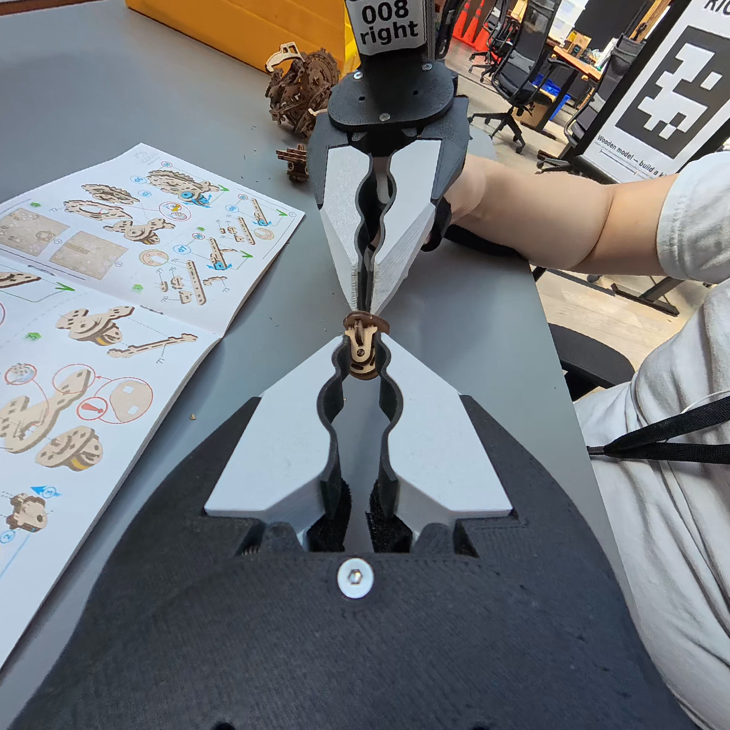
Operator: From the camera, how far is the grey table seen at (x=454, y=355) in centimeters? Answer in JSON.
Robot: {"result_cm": 23.7}
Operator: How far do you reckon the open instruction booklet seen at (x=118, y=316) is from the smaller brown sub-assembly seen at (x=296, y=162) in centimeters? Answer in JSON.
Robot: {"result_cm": 20.4}
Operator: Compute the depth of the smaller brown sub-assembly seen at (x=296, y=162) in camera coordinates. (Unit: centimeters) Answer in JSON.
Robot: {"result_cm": 27.4}
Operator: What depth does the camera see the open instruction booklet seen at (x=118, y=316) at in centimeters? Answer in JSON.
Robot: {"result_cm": 16.1}
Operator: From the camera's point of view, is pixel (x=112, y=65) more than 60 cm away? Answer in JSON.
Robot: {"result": false}
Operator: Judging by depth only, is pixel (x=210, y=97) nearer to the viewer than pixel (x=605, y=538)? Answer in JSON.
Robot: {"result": false}
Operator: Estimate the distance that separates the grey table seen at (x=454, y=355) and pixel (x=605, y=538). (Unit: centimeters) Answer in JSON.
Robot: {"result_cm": 14.8}
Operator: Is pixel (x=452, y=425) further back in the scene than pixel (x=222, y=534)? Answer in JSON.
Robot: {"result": true}
